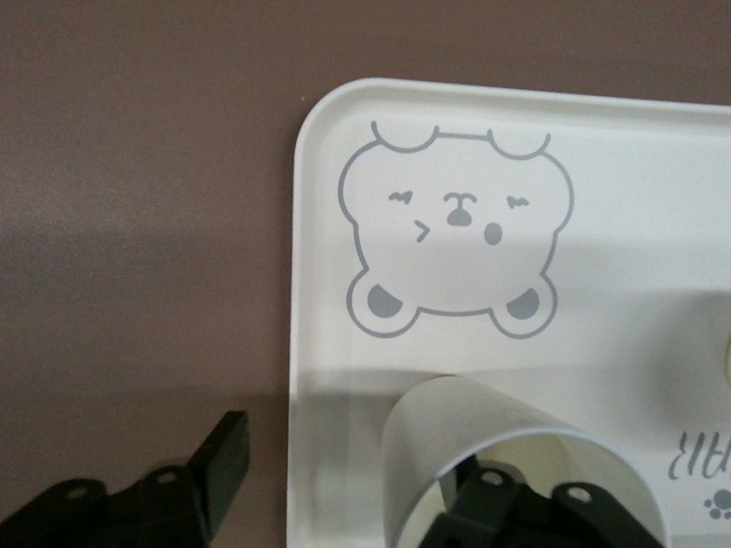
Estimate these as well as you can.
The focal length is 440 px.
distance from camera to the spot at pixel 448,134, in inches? The spot at pixel 448,134 sits about 7.4 in away.
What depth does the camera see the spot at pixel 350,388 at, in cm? About 19.0 cm from the camera.
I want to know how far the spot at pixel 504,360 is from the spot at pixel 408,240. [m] They're about 0.069 m apart.
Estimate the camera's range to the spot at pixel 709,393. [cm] I'd estimate 21.0 cm.
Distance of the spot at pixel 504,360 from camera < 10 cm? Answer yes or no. No.
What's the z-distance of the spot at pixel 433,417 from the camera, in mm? Roughly 153 mm.
